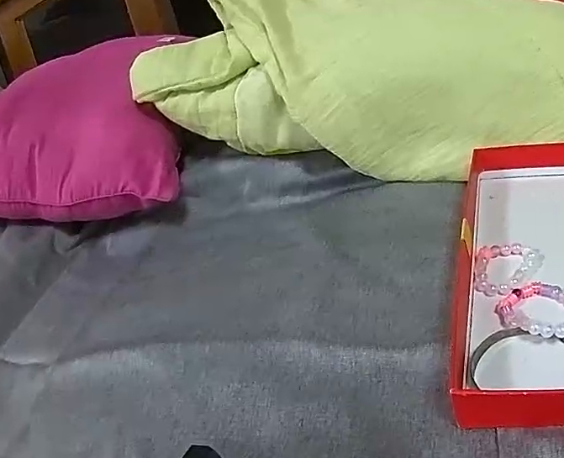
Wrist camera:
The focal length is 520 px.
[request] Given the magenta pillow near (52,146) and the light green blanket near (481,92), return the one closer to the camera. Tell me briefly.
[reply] Looks like the light green blanket.
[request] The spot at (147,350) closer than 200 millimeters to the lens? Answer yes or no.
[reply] no
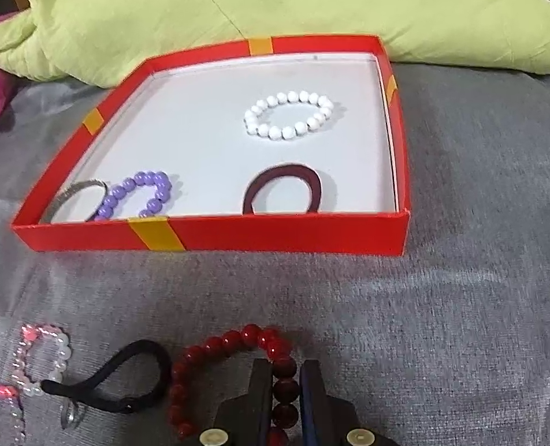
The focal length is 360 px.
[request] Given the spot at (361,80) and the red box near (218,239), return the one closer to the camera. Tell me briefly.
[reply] Looks like the red box near (218,239).
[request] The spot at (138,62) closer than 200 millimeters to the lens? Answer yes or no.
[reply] no
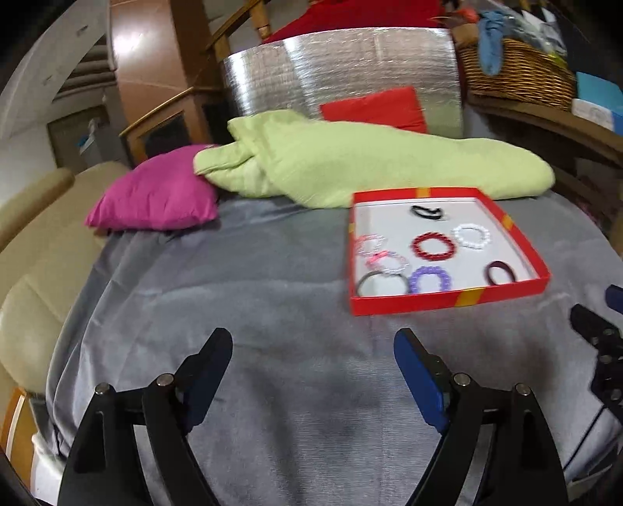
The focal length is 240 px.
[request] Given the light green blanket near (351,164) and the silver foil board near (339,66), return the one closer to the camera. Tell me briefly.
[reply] Looks like the light green blanket.
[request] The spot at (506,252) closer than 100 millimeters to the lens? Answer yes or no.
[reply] no
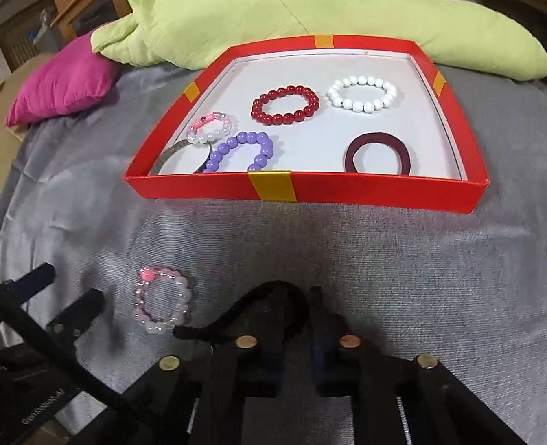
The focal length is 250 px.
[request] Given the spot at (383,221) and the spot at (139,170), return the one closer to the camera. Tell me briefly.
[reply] Looks like the spot at (383,221).
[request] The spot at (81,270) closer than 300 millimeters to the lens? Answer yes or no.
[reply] yes
